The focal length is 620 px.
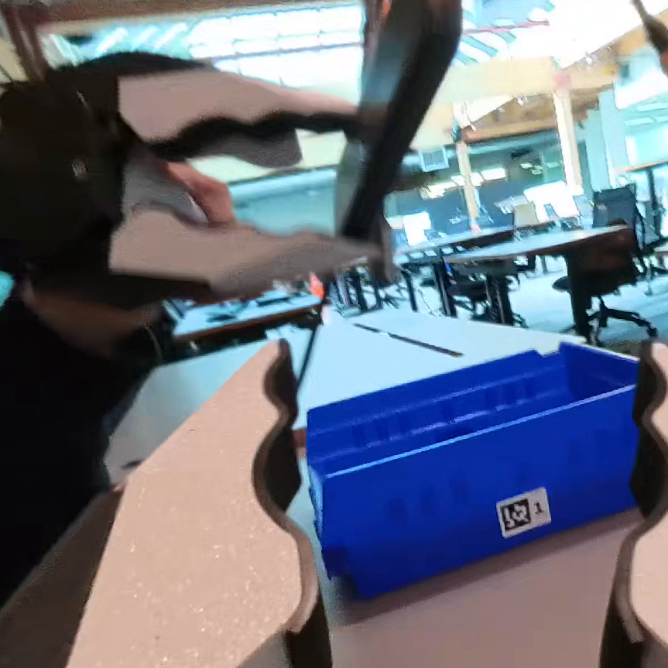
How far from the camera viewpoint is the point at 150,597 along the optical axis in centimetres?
7.6

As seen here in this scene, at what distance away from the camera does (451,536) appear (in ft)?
1.42

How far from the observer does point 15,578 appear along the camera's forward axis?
38.0 centimetres

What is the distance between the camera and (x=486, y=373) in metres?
0.63

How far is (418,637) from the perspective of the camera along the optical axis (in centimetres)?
37.6

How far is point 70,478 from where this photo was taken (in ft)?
1.22
